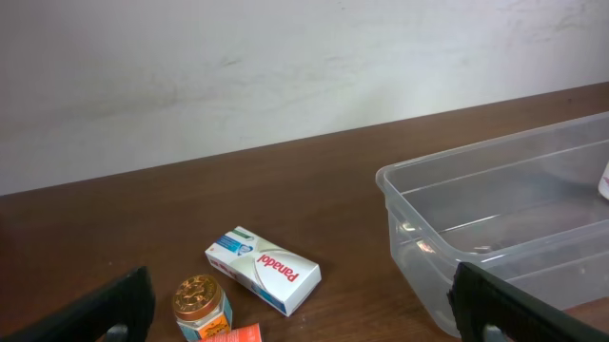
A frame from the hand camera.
Along the line the hand is pointing, how far ahead of the fingertips does the container at 202,305 lie? Measure in mm.
Answer:
99 mm
What is the lateral distance, with direction, from the gripper tips to the container at 202,305? Measure in mm.
Answer:
80 mm to the left
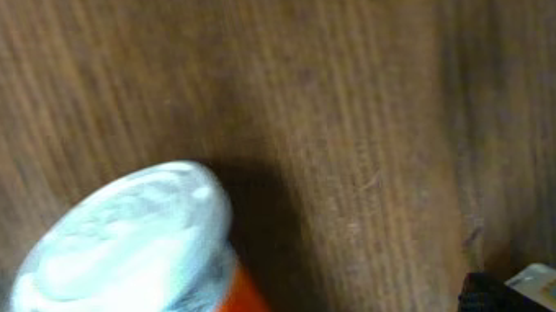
What is the lateral distance, with direction, from the gripper tips to the container at 133,294? Measure in mm.
Answer:
13 mm to the left
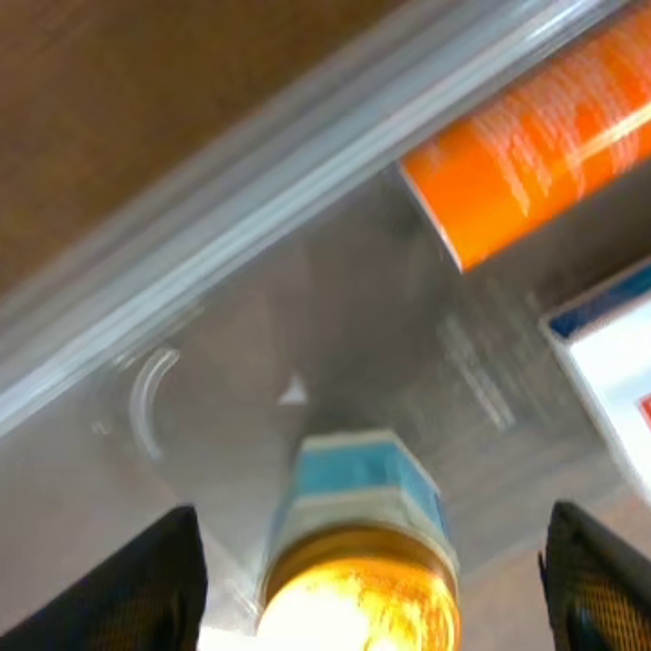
What is the lateral distance, with direction, from the gripper tips to the orange tube at 621,96? Measure in mm.
Answer:
48 mm to the right
